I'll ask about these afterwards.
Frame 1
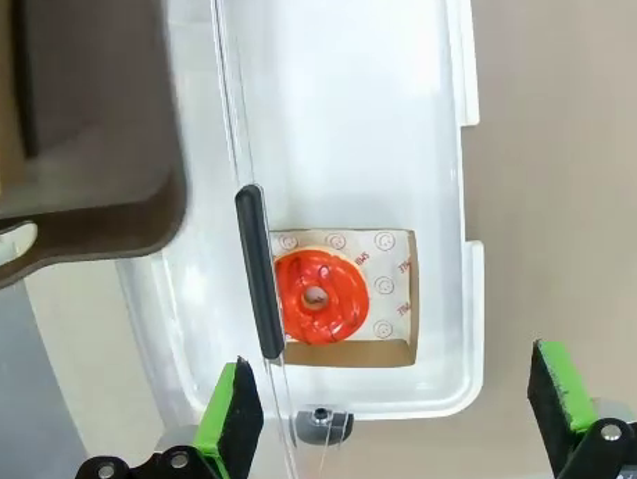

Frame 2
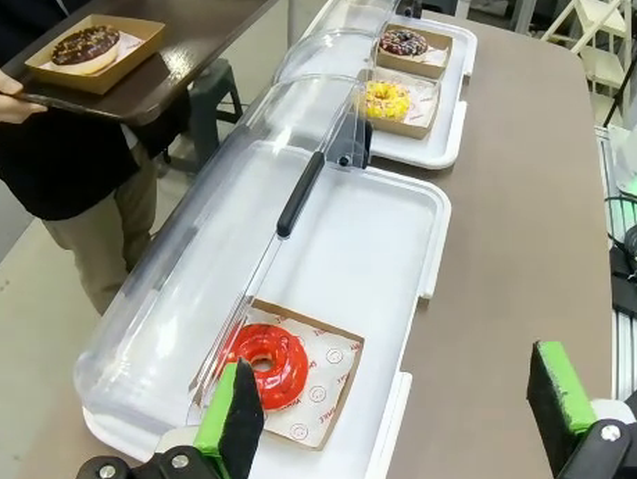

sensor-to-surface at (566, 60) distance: 971 mm
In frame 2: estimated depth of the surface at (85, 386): 371 mm
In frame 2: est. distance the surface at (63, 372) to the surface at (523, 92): 1481 mm
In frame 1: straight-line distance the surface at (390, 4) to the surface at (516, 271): 261 mm
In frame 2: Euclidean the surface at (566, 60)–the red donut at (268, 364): 925 mm
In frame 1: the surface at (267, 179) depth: 438 mm
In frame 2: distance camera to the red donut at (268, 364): 502 mm
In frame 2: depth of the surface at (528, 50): 982 mm
